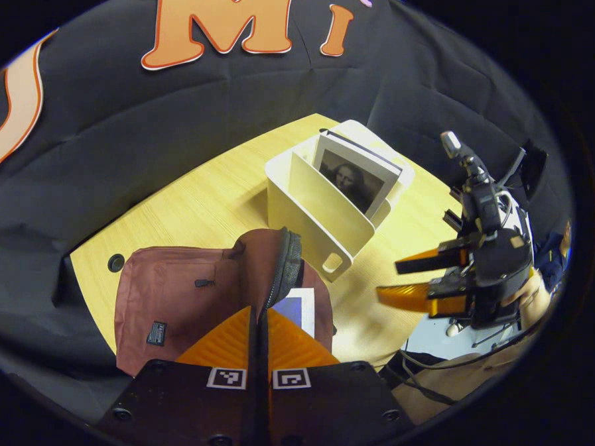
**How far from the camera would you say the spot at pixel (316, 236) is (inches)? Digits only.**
14.4

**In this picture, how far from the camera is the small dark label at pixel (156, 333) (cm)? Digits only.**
22.6

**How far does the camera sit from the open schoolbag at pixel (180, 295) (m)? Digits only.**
0.277

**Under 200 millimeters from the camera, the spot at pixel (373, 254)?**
No.

